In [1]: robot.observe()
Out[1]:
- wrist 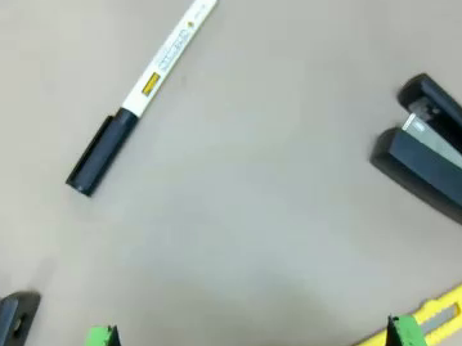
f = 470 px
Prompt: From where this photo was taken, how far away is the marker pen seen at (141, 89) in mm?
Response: about 249mm

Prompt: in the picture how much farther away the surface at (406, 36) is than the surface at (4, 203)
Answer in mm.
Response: about 51mm

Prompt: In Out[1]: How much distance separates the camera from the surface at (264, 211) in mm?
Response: about 255mm

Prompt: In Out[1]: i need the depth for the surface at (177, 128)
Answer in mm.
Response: about 257mm

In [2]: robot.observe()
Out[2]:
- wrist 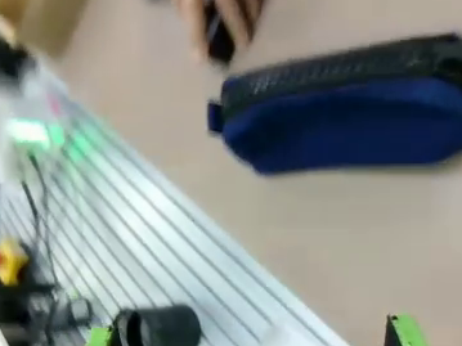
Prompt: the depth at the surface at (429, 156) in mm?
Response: about 313mm

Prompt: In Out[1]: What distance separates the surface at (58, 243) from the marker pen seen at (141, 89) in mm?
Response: about 94mm

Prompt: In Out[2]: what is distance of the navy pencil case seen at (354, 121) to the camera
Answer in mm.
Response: about 327mm

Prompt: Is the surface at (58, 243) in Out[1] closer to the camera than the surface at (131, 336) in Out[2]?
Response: yes

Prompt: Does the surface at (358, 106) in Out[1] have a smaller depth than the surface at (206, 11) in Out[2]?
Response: yes

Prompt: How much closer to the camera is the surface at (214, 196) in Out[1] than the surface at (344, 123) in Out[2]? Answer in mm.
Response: 80mm

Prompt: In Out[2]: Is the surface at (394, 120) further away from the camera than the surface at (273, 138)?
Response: no

